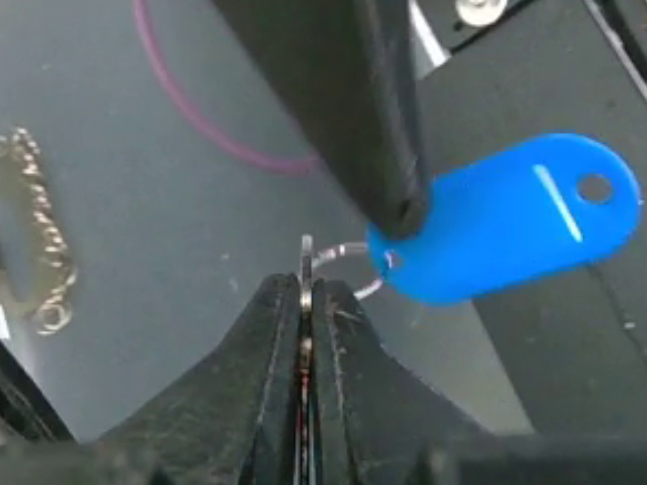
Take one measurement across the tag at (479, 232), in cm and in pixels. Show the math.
Actual size ≈ 2.2 cm
Edges: (460, 167), (496, 289)
Size in pixels = √((496 - 460)² + (289 - 167)²) = 127 px
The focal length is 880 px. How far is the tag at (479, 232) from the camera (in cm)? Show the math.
Distance = focal length × actual size / size in pixels = 880 × 2.2 / 127 = 15.2 cm
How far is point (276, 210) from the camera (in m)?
0.565
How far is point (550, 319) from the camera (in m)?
0.454
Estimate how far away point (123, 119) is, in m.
0.651
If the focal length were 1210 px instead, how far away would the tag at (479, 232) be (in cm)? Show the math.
Distance = focal length × actual size / size in pixels = 1210 × 2.2 / 127 = 21.0 cm
